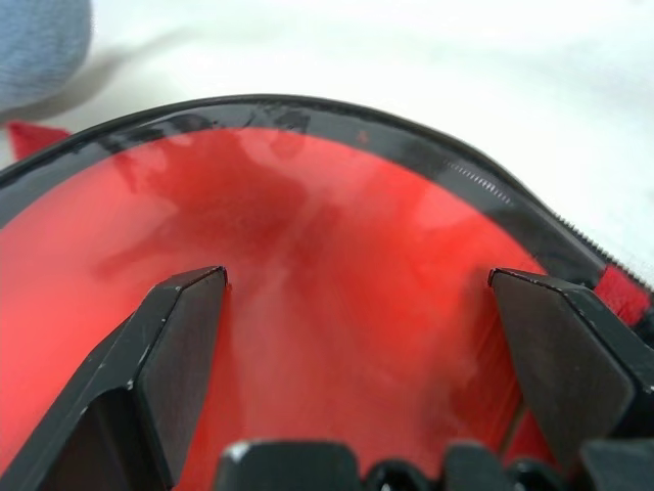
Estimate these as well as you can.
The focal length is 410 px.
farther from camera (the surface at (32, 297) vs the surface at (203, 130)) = The surface at (203, 130)
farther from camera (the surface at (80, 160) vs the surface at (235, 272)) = The surface at (80, 160)
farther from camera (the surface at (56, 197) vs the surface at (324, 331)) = The surface at (56, 197)
